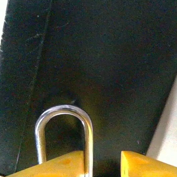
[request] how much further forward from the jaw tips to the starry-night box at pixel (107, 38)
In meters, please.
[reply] 0.016 m
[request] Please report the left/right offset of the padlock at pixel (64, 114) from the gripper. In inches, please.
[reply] Left 0.7 in
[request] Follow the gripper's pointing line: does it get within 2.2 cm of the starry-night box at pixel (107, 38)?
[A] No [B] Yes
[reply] [A]
